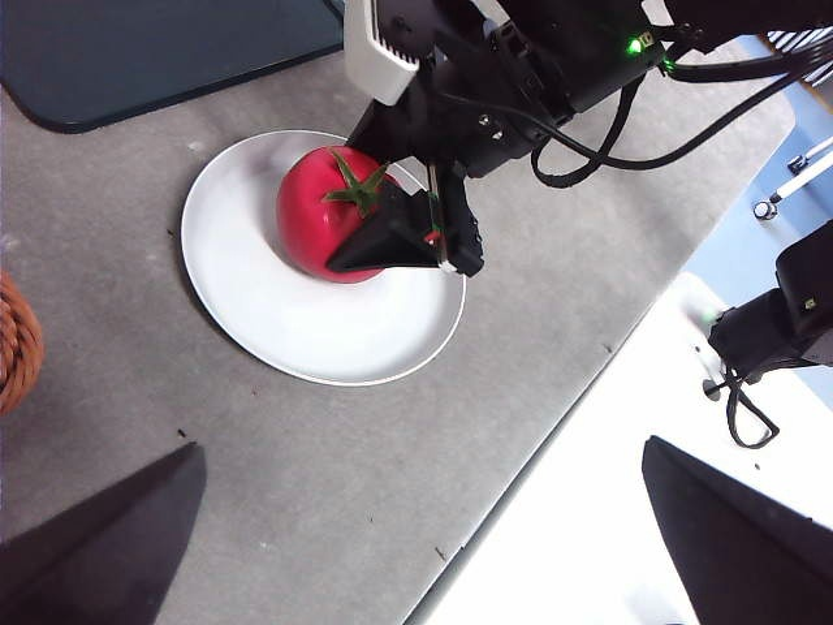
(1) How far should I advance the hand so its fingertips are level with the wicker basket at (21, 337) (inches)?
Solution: 4.6
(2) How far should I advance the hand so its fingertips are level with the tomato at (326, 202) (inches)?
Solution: 9.2
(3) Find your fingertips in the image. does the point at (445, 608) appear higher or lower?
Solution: lower
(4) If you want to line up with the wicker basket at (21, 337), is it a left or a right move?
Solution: left
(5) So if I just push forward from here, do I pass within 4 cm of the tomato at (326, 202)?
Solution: nope
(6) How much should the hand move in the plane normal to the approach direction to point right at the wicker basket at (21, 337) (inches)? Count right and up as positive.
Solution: [-6.5, -0.9]
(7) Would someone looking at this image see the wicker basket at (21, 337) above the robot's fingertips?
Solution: yep
